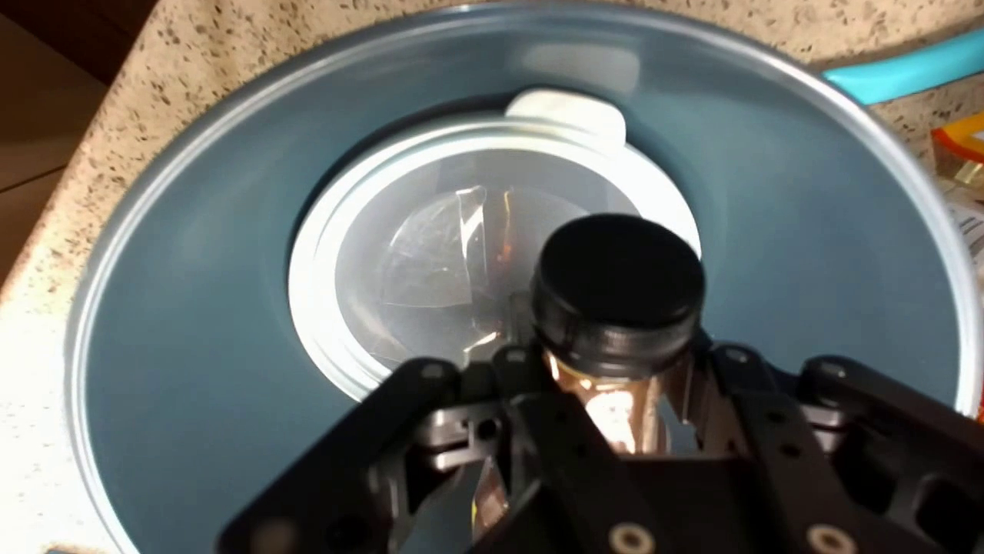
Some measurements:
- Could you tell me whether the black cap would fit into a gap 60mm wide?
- Yes.
